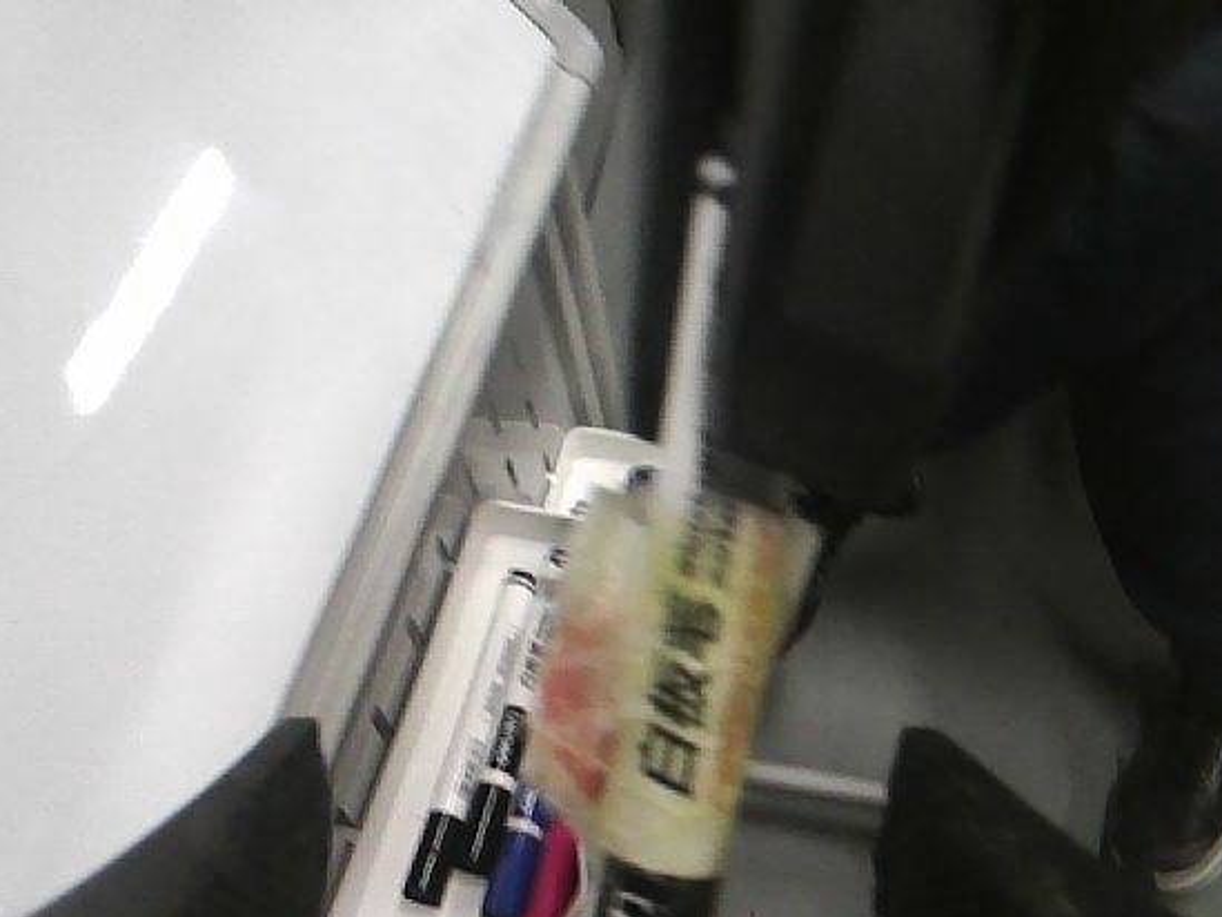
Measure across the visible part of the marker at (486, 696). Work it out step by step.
Real size ≈ 14.5 cm
Endpoints: (422, 903), (525, 572)
Size in the image = √((525 − 422)² + (903 − 572)²) = 347 px
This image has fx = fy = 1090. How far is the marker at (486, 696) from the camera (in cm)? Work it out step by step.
Depth = focal length × real size / size in the image = 1090 × 14.5 / 347 = 45.5 cm
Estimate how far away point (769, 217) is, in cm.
11.6
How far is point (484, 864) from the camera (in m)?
0.421
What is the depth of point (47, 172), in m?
0.268
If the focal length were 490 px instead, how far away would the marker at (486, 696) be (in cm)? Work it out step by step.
Depth = focal length × real size / size in the image = 490 × 14.5 / 347 = 20.5 cm
